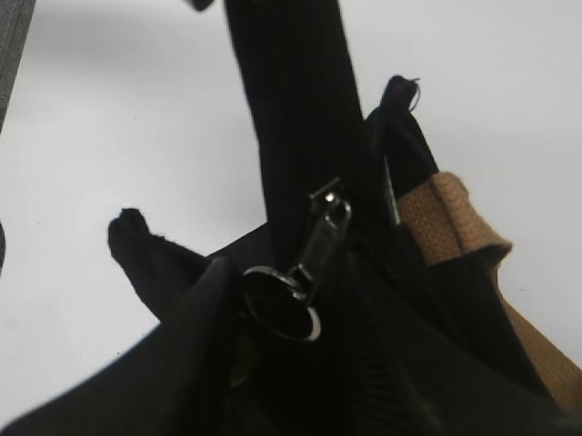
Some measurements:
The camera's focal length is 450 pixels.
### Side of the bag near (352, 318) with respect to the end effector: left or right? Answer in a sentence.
Relative to my fingers, the bag near (352, 318) is on my right.

